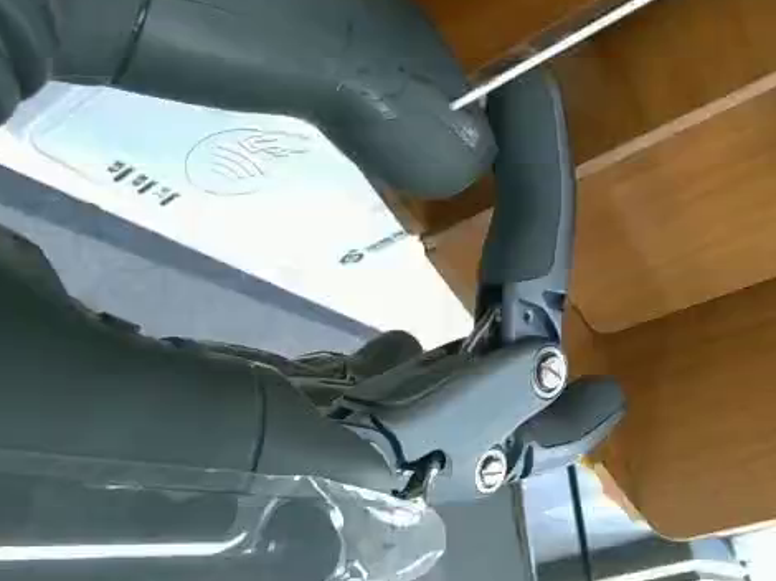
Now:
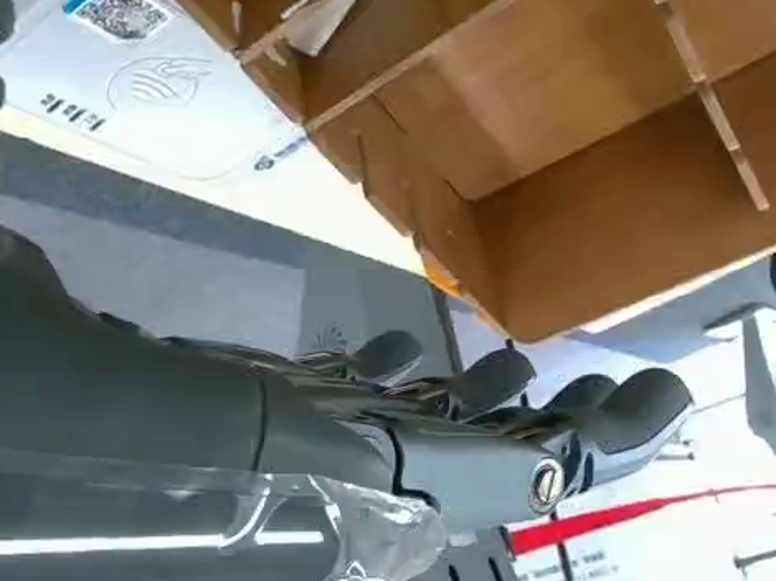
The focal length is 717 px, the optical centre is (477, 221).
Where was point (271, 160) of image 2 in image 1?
[360, 254]
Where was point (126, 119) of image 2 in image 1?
[203, 195]
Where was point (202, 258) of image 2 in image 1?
[265, 313]
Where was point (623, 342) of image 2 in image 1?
hidden
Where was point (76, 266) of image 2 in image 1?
[144, 308]
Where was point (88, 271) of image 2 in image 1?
[154, 314]
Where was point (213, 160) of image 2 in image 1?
[295, 249]
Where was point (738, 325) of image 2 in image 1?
out of view
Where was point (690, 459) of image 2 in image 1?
out of view
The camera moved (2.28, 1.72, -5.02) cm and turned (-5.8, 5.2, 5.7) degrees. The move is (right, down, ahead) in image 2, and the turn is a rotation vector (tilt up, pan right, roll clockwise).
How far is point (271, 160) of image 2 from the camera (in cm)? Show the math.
Same point in image 1: (360, 254)
Lens distortion: small
Without the rotation = (360, 254) rotated by (5.8, -5.2, -5.7) degrees = (292, 196)
Disparity in y = 196 - 160 = 36 px
Pixels from centre = 196 - 221 = -25 px
Depth = (focal length × move down - pixels from centre × move ahead) / disparity = (717 × 1.72 - (-25) × (-5.02)) / 36 = (1233.24 - 125.5) / 36 = 1107.74 / 36 = 30.8 cm
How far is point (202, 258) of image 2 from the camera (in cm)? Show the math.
Same point in image 1: (265, 313)
Lens distortion: small
Without the rotation = (265, 313) rotated by (5.8, -5.2, -5.7) degrees = (201, 266)
Disparity in y = 266 - 258 = 8 px, too small to triangulate
Depth ≈ 180.2 cm
